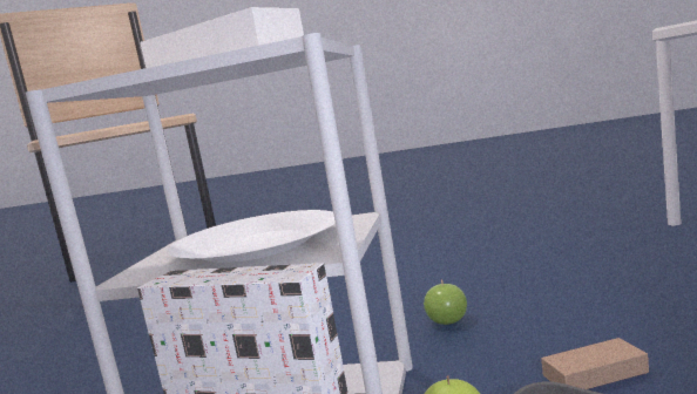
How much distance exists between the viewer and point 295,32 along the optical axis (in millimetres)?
704

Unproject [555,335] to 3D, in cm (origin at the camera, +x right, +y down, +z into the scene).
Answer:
(33.5, 22.5, 97.8)

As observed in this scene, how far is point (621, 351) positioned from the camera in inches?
32.82

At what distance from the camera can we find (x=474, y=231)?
1715mm

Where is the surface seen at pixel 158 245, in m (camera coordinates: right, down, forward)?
(-0.728, 0.187, 2.305)

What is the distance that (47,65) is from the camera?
188.6cm

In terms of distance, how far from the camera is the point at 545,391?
754 mm

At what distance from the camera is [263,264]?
0.715 m

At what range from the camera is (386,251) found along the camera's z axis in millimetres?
909

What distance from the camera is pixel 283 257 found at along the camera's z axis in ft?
2.401

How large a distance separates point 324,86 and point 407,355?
495 millimetres

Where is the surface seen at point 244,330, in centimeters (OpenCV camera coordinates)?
(-9.5, 12.2, 55.0)

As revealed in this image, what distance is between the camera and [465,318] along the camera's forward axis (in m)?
1.111
